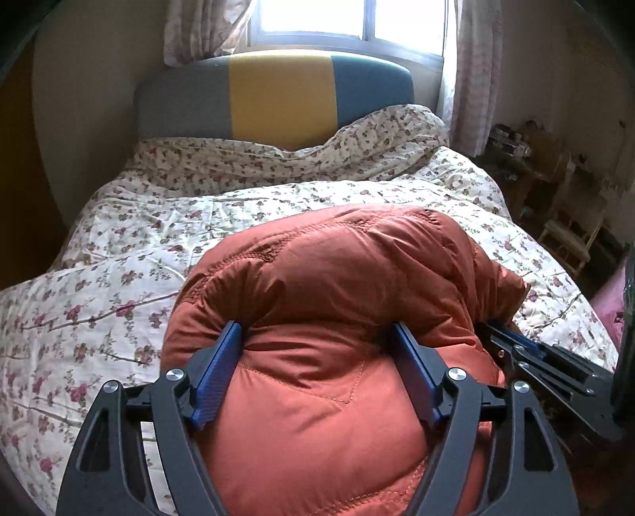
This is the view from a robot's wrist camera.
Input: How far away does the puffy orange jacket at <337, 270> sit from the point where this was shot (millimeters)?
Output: 117
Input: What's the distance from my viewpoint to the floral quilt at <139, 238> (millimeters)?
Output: 413
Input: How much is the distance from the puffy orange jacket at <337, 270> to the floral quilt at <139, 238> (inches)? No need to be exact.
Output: 19
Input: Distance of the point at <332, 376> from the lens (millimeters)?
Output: 99
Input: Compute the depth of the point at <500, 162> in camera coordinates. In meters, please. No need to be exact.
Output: 1.10
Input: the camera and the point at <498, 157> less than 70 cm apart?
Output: no
